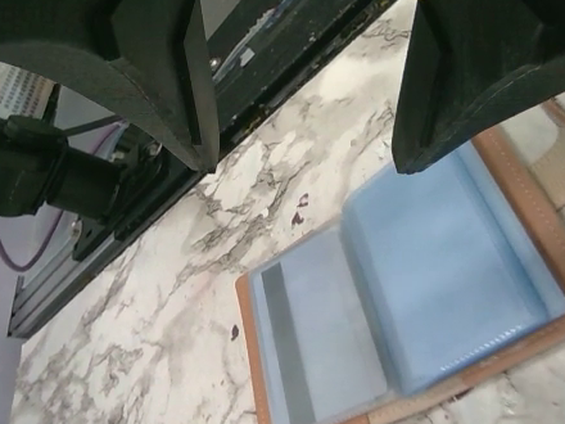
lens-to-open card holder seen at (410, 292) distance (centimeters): 20
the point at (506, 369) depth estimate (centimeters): 18
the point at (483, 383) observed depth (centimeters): 18
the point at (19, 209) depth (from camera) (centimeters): 46
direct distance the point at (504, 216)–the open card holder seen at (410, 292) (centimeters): 5
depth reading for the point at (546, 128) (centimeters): 19
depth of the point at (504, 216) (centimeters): 18
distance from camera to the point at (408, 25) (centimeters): 27
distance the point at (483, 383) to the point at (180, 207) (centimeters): 29
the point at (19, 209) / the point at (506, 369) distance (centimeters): 43
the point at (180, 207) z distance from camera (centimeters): 42
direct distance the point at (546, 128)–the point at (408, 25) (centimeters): 11
